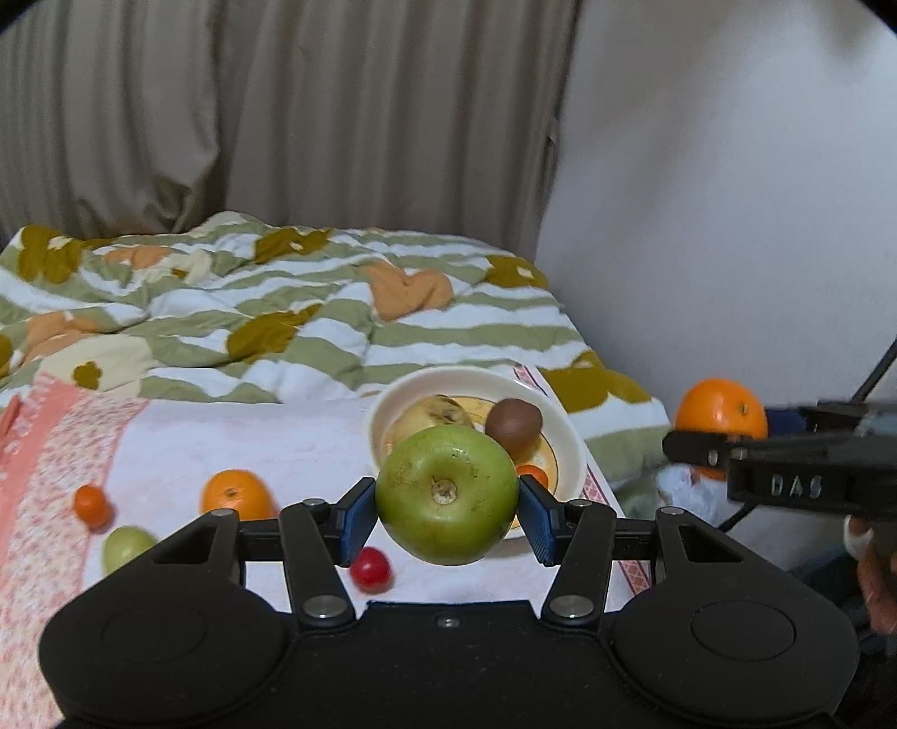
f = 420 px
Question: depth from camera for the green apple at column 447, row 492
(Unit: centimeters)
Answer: Estimated at 13.0 centimeters.

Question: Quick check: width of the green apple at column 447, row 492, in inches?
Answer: I'd say 1.8 inches.

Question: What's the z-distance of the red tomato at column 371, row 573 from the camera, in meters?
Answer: 0.266 meters from the camera.

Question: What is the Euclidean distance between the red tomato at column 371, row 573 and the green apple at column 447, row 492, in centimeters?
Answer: It comes to 17.3 centimeters.

